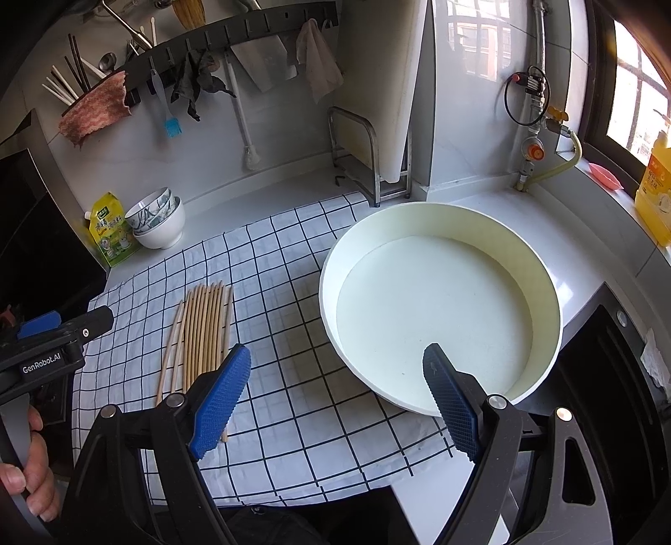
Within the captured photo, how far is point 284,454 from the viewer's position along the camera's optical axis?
23.2 centimetres

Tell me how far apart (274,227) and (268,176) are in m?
0.21

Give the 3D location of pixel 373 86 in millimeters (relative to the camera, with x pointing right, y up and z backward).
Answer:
(59, 327, -327)

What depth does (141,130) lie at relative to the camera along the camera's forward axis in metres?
0.36

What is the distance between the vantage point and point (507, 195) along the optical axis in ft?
1.56

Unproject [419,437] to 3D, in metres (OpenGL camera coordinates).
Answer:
(0.087, -0.160, -0.229)

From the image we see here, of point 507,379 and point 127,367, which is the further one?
point 127,367

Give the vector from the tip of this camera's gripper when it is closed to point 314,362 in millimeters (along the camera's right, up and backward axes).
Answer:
(-28, -56, -173)

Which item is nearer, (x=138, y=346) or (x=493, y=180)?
(x=138, y=346)

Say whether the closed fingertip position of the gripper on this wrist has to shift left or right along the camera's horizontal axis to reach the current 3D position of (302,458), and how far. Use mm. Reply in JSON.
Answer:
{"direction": "left", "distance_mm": 38}

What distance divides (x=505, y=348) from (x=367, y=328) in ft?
0.57

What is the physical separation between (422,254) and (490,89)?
14.01 inches

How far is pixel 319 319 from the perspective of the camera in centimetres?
34.0

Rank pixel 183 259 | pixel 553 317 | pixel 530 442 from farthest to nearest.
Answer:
pixel 183 259 → pixel 553 317 → pixel 530 442

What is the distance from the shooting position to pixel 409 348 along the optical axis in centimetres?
27.3

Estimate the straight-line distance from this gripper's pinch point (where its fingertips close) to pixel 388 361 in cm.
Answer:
15.5

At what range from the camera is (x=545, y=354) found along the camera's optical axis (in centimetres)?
20.4

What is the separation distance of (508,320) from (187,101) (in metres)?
0.67

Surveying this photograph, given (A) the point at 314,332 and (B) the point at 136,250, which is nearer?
(A) the point at 314,332

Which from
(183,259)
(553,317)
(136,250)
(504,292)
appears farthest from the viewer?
(136,250)

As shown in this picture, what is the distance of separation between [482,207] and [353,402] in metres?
0.45

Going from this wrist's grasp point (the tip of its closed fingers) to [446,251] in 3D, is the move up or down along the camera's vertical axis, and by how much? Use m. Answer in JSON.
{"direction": "up", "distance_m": 0.087}

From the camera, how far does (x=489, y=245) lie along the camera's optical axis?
1.098 feet

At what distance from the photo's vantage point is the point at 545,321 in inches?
9.24

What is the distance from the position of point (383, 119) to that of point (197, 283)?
0.41m

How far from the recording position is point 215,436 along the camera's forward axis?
7.2 centimetres

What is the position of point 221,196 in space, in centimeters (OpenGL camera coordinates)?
(-28.1, 21.8, -55.7)
